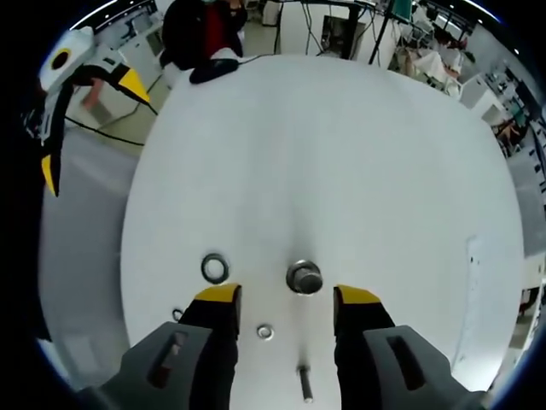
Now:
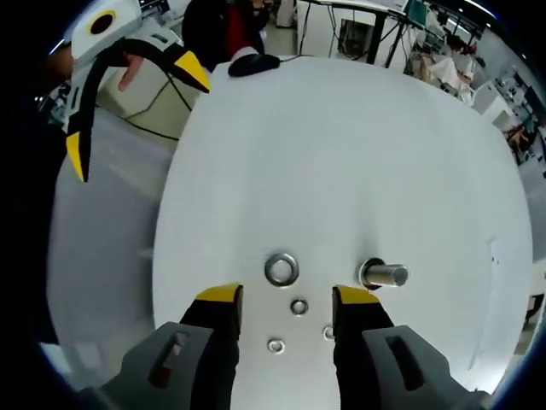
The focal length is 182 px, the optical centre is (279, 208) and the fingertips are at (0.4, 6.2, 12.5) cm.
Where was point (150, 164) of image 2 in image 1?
[117, 172]
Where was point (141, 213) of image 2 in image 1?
[111, 218]
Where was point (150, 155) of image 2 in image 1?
[117, 165]
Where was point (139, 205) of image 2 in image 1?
[109, 211]
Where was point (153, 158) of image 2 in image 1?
[119, 167]
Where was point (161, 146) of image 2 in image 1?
[127, 155]
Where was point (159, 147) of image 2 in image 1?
[126, 156]
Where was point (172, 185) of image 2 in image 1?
[138, 192]
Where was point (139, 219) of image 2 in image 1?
[110, 224]
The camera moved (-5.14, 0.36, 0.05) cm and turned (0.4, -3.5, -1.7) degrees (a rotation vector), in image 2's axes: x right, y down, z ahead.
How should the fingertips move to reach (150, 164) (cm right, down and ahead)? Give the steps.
In image 1: (117, 172)
Lens distortion: too large to triangulate
Depth ~ 21.5 cm
Right of the camera ~ -19.1 cm
Down from the camera ~ -6.6 cm
Offset = (right, down, depth) - fingertips = (-19.1, -6.6, 21.5) - (0.4, 6.2, 12.5) = (-19.5, -12.8, 9.0) cm
Would the fingertips close on that exact spot? no
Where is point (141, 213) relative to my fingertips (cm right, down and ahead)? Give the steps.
In image 1: (111, 218)
Lens distortion: too large to triangulate
Depth ~ 20.2 cm
Right of the camera ~ -19.4 cm
Down from the camera ~ 0.6 cm
Offset = (right, down, depth) - fingertips = (-19.4, 0.6, 20.2) - (0.4, 6.2, 12.5) = (-19.8, -5.6, 7.7) cm
Would the fingertips close on that exact spot? no
